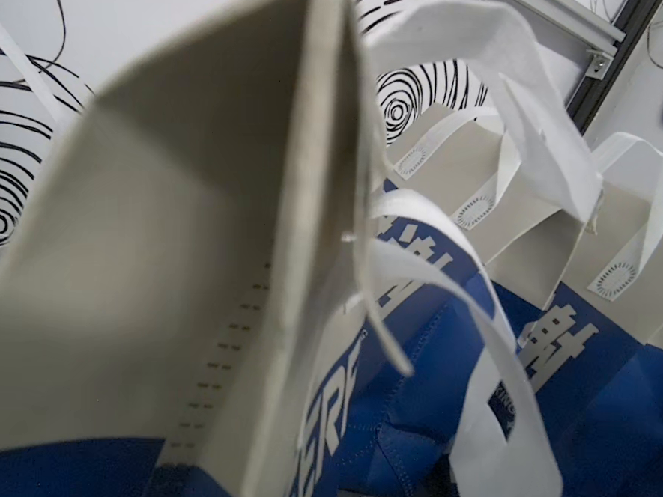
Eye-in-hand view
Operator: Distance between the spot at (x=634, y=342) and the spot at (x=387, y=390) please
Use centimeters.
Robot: 15.8 cm.
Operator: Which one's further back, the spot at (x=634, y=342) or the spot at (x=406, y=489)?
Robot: The spot at (x=406, y=489).
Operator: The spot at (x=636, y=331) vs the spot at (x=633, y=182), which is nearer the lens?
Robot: The spot at (x=636, y=331).
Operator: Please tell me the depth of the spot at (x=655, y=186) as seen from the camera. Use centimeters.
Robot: 40.3 cm.
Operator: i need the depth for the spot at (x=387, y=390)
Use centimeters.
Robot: 37.3 cm.
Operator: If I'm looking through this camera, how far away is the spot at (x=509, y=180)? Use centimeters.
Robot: 36.7 cm.
